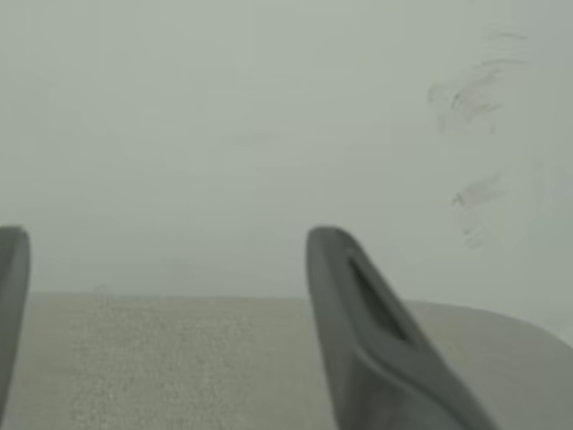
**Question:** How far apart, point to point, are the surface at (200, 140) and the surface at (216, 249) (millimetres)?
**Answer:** around 108 mm

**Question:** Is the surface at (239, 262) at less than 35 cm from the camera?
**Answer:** no

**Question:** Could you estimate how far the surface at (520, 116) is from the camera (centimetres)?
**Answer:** around 67.1 cm

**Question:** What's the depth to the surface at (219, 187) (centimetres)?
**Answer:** around 63.4 cm

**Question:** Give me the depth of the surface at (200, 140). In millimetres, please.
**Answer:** around 615 mm

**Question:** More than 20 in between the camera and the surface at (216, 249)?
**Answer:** yes

